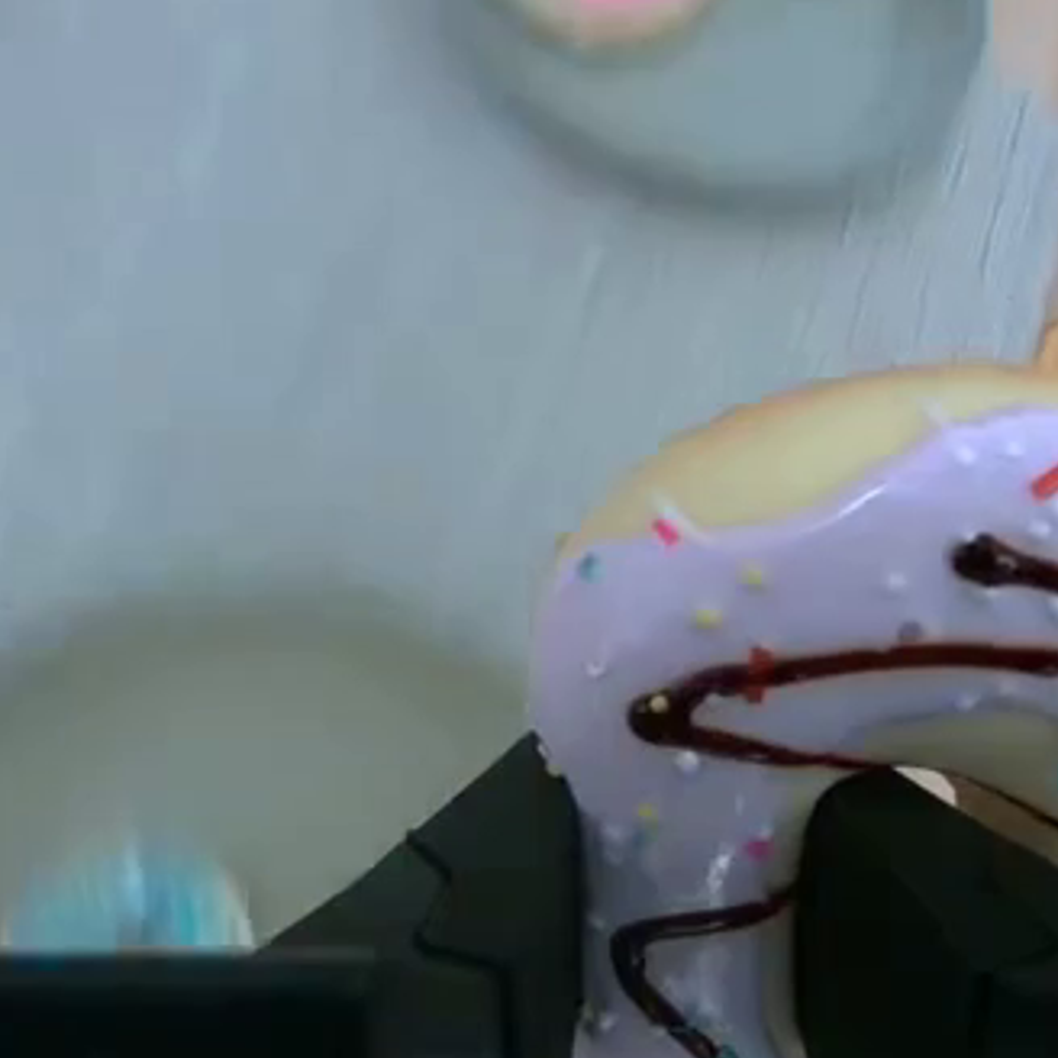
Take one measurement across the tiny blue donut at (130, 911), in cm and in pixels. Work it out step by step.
True span ~ 4.5 cm
Opposite edges: (19, 895), (242, 890)
Span in pixels = sqrt((242 - 19)**2 + (895 - 890)**2) = 223 px
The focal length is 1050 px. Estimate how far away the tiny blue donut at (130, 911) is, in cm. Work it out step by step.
Depth = focal length * true span / span in pixels = 1050 * 4.5 / 223 = 21.2 cm
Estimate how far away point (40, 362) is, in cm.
26.5
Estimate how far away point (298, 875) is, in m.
0.241
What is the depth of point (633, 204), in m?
0.323
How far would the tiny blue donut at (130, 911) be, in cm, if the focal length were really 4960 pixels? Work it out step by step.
Depth = focal length * true span / span in pixels = 4960 * 4.5 / 223 = 100.1 cm
